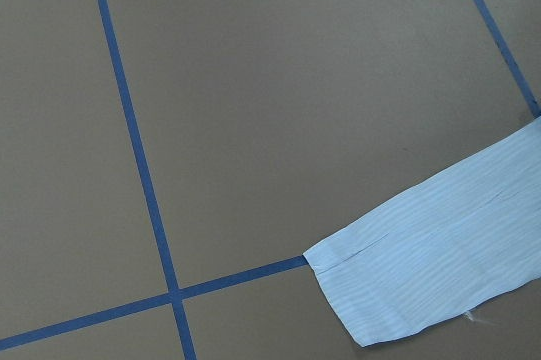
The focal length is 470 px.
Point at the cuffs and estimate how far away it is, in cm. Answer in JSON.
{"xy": [421, 269], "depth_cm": 43.2}
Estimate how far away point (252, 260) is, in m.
0.44
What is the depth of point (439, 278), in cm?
42.9
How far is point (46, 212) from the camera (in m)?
0.46
